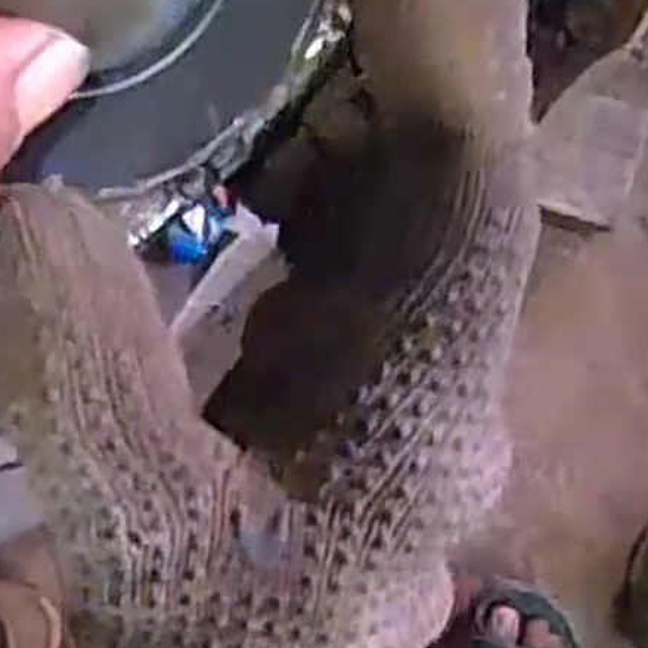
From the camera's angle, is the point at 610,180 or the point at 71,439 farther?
the point at 610,180

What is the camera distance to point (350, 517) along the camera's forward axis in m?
0.190

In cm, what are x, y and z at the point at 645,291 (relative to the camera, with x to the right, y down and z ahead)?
(28.8, -2.8, 108.0)

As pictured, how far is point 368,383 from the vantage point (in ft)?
0.618

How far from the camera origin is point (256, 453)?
19.3cm

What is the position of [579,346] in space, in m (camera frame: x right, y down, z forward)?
(0.232, 0.021, 1.087)

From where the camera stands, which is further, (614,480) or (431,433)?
(614,480)

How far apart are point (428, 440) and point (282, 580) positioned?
33 millimetres

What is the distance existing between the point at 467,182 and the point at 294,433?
1.89 inches

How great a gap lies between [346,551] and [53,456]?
0.163ft

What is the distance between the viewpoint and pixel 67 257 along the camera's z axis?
0.572ft

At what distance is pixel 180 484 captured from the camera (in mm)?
186

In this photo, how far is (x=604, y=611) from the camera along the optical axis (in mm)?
1071

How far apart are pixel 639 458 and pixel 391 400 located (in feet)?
3.083

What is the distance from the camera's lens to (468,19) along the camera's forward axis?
180 mm

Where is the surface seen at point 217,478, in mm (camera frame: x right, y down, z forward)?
(-17, 25, 189)

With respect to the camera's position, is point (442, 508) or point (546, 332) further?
point (546, 332)

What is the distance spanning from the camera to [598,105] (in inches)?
37.61

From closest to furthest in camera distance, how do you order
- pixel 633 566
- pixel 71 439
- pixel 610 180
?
pixel 71 439
pixel 610 180
pixel 633 566

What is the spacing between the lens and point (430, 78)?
0.595 feet

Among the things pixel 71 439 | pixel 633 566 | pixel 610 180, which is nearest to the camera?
pixel 71 439

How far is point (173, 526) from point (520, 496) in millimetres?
937
